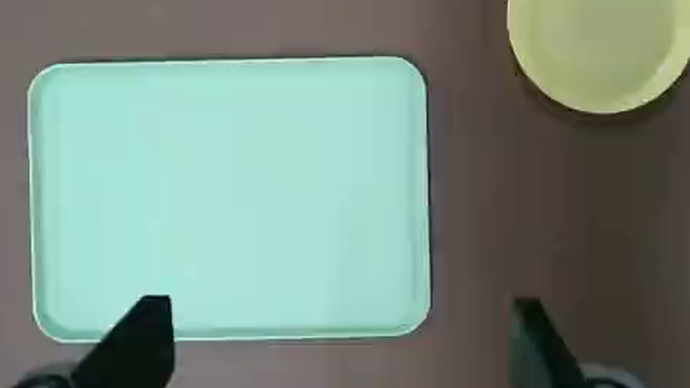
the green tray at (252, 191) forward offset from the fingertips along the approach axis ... 39.2cm
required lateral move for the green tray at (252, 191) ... left
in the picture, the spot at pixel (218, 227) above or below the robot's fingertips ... above
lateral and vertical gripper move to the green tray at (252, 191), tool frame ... 11.7cm left and 7.0cm down
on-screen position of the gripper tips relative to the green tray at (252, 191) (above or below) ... below
